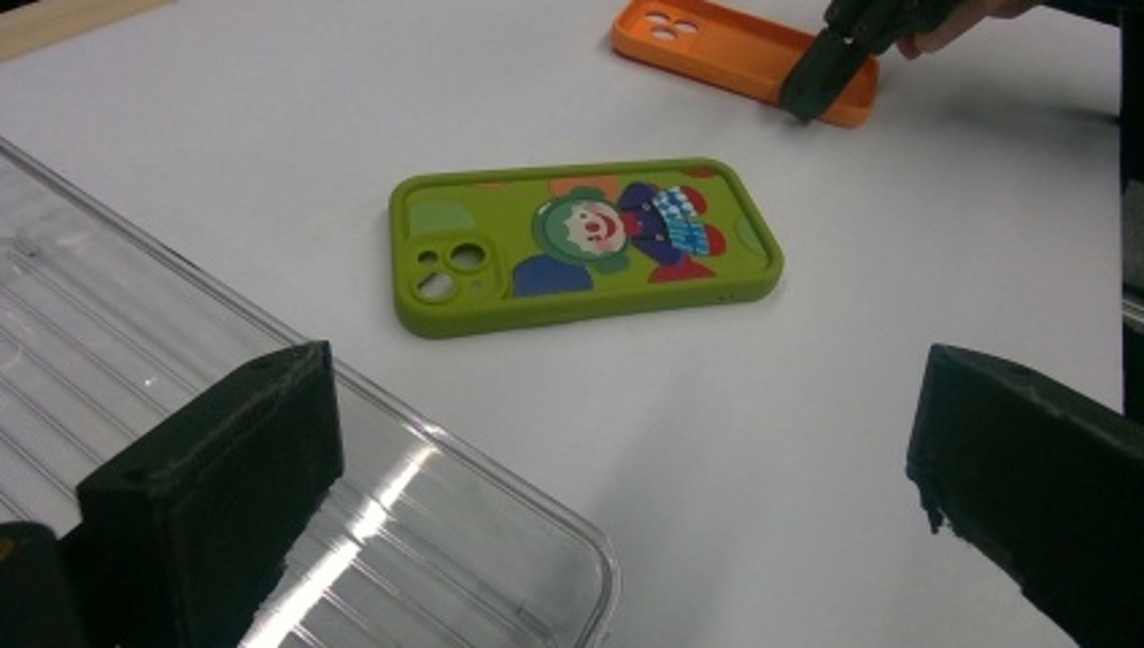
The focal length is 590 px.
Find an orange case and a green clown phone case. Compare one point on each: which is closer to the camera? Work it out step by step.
Orange case: pixel (692, 36), depth: about 35.9 cm
Green clown phone case: pixel (557, 244), depth: about 22.6 cm
Compare the depths: 22.6 < 35.9
Answer: green clown phone case
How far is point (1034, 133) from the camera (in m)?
0.33
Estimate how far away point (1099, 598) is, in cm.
6.3
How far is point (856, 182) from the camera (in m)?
0.29
